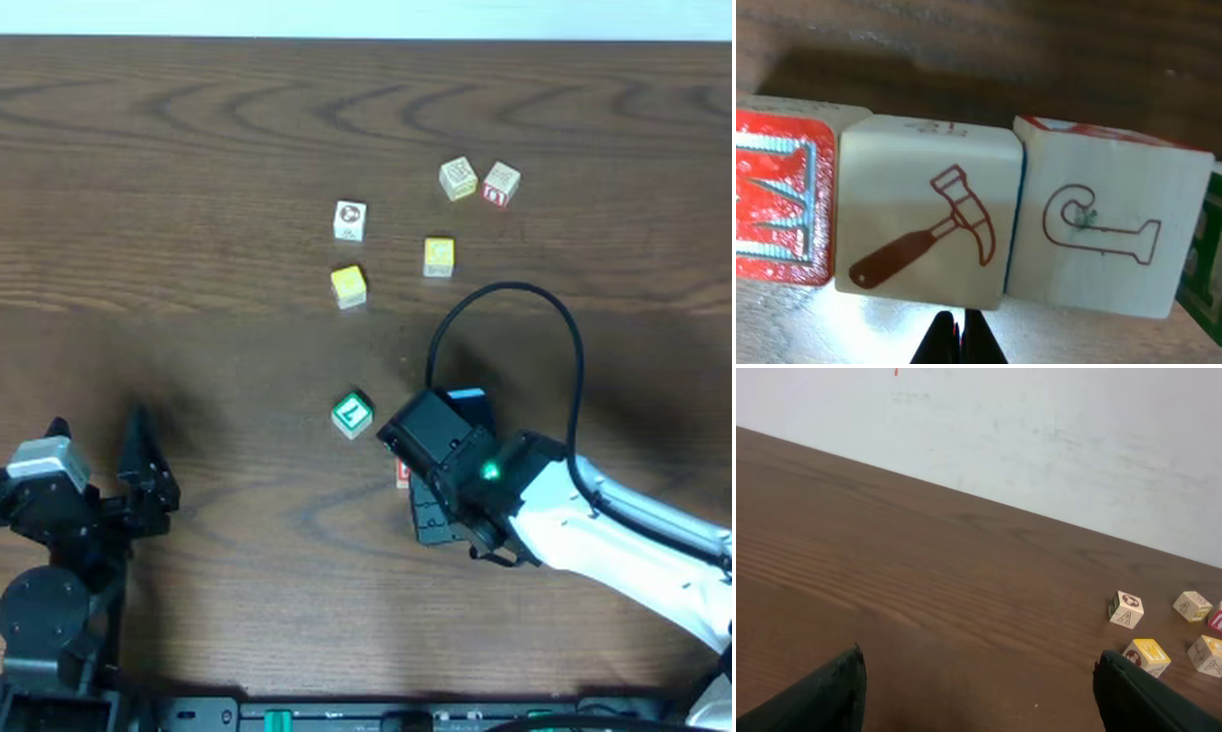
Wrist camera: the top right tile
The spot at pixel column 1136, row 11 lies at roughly 90 mm from the camera.
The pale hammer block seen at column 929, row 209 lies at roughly 69 mm from the camera.
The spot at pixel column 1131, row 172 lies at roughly 67 mm from the camera.
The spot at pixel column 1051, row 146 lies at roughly 67 mm from the camera.
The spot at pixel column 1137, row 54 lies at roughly 92 mm from the camera.
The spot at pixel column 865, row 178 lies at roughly 67 mm from the camera.
